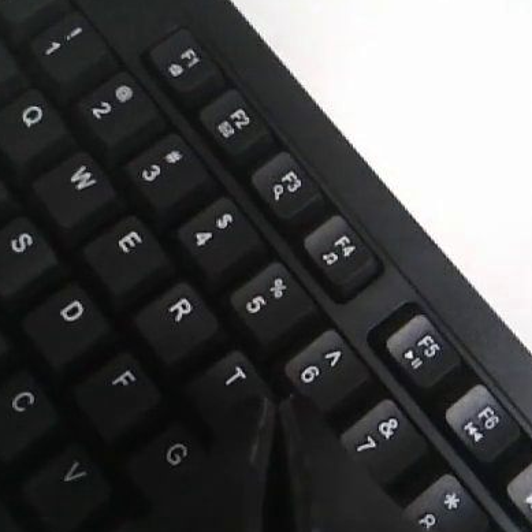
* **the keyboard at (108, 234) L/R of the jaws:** Left.
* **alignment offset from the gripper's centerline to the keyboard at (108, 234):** Left: 0.036 m / up: 0.033 m.
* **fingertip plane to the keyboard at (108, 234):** 0.044 m.
